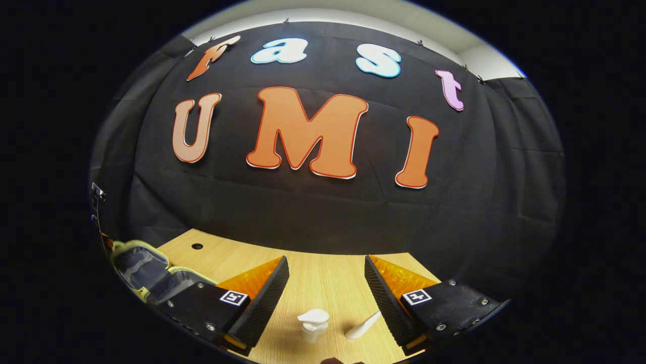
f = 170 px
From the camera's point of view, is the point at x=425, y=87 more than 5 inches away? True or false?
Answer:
True
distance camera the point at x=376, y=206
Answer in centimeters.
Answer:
I'd say 27.8 centimeters.
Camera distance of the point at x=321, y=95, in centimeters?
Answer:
Around 22.7 centimeters.
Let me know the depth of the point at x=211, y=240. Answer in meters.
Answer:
The point at x=211, y=240 sits about 0.273 meters away.
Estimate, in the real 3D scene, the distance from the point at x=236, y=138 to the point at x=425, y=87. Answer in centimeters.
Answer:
I get 37.7 centimeters.
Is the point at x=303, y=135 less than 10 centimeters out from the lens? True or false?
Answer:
False
